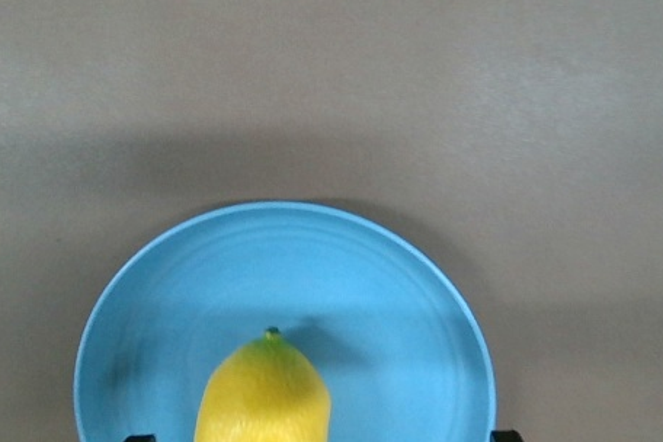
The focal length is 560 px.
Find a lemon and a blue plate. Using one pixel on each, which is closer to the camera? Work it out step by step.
Lemon: at (263, 418), depth ~ 22.3 cm
Blue plate: at (393, 340), depth ~ 27.4 cm
Depths: 22.3 < 27.4
Closer: lemon
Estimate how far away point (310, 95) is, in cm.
26.2
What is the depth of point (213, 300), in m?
0.27
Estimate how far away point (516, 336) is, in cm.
28.1
